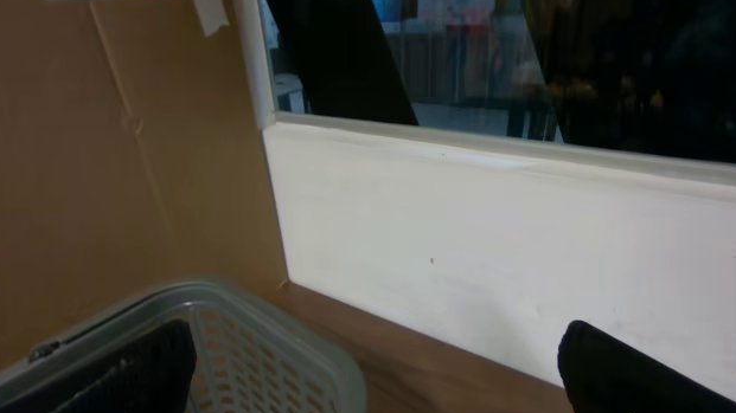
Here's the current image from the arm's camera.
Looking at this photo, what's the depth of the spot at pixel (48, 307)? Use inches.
19.4 inches.
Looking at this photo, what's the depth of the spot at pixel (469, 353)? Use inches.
26.7 inches.
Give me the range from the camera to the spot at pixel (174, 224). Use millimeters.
619 millimeters.
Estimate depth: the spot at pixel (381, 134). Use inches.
24.8 inches.
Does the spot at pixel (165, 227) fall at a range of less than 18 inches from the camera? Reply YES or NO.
NO.
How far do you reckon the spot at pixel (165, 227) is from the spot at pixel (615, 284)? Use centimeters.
65.7 centimeters.
